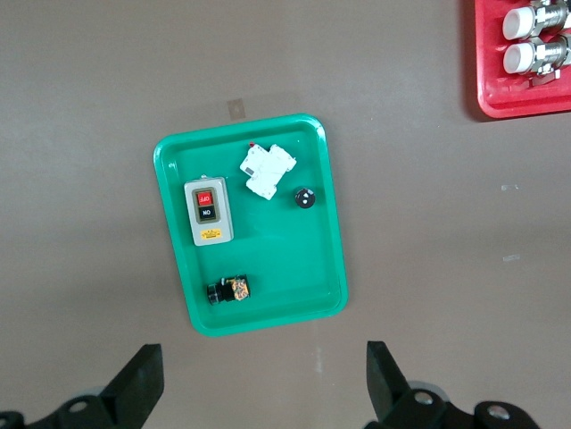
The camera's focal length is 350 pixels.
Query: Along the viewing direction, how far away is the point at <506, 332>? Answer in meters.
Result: 0.635 meters
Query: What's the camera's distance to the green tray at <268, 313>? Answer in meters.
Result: 0.591 meters
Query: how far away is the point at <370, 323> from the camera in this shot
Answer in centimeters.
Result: 61.7 centimeters
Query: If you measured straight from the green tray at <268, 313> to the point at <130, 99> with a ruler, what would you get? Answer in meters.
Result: 0.408 meters
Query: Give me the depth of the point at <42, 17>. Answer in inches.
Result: 19.7 inches
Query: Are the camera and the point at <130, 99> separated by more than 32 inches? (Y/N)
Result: N
